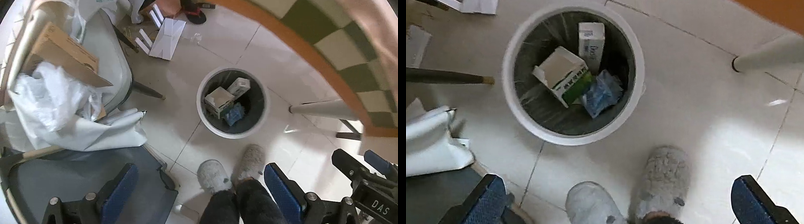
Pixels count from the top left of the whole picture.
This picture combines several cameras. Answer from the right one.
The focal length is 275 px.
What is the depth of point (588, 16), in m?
0.479
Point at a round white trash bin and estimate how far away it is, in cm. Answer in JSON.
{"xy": [514, 104], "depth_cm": 46.2}
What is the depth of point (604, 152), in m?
0.712
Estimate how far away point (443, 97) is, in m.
0.763
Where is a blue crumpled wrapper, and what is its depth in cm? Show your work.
Pixel: (604, 92)
Edge pixels: (584, 108), (618, 79)
Size in the image = sqrt((618 - 584)**2 + (108 - 79)**2) = 45 px
True size ~ 9.3 cm
Distance from the camera = focal length * true size / size in the image = 275 * 9.3 / 45 = 56.8 cm
